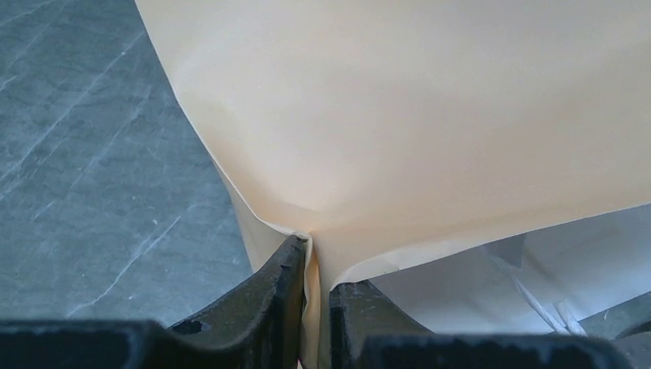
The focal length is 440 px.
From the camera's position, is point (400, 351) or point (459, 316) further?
point (459, 316)

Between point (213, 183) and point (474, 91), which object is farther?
point (213, 183)

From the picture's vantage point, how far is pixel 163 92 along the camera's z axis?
0.308 meters

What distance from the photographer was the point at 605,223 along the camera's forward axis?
0.960ft

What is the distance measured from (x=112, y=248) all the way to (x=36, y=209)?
0.060 meters

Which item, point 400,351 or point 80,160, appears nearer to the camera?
point 400,351

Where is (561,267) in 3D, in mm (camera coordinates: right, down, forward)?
(163, 57, 298)

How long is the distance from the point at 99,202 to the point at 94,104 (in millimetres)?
68

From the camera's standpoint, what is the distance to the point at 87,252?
0.995ft

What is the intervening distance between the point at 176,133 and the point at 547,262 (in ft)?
0.888

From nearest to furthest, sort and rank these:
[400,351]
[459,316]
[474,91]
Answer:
[400,351]
[474,91]
[459,316]

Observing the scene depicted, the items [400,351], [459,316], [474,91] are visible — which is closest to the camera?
[400,351]

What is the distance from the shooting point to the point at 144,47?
1.014ft

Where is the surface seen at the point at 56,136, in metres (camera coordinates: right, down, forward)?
(-0.186, -0.033, 0.307)

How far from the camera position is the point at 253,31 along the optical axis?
239 millimetres

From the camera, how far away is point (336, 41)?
235mm

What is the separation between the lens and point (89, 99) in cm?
30.8

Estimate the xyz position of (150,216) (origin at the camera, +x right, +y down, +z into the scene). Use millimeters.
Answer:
(-120, 22, 304)

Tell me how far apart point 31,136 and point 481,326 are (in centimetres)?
33.5

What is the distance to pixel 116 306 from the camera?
30.2cm

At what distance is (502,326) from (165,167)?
0.256 meters

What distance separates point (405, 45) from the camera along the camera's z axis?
0.233 m

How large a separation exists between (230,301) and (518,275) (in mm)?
262
